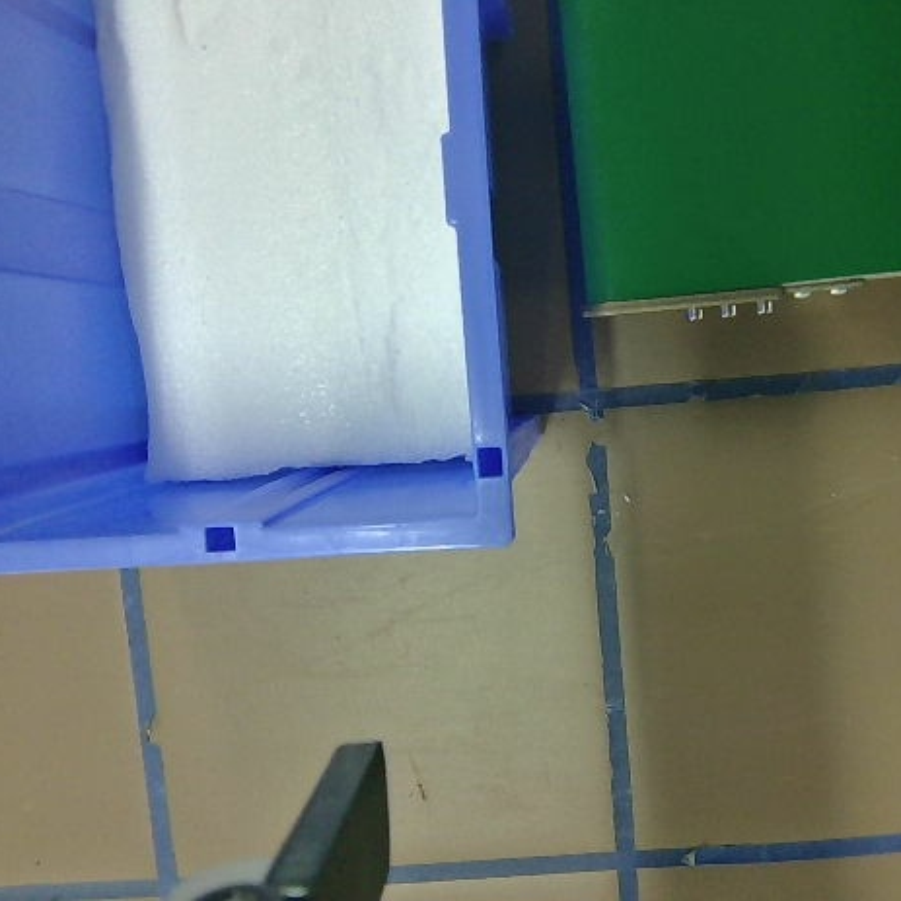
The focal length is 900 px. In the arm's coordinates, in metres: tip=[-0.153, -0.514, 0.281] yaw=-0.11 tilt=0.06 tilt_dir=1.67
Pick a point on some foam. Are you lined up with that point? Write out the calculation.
Foam: pixel (275, 94)
Where the gripper would land: (623, 523)
Gap right in the image: about -0.150 m
Gap up in the image: about 0.201 m
Image right, in the arm's axes = (cos(yaw), sin(yaw)) = (cos(-0.11), sin(-0.11)) = (0.994, -0.110)
Image up, in the arm's axes = (-sin(yaw), cos(yaw)) = (0.110, 0.994)
Move = gap right * image right + gap up * image up = -0.150 * (0.994, -0.110) + 0.201 * (0.110, 0.994) = (-0.127, 0.216) m
New position = tip + move = (-0.153, -0.514) + (-0.127, 0.216) = (-0.280, -0.298) m
Length of the move = sqrt((-0.127)^2 + 0.216^2) = 0.251 m
Lined up (within 0.02 m)? 0.251 >= 0.02, so no
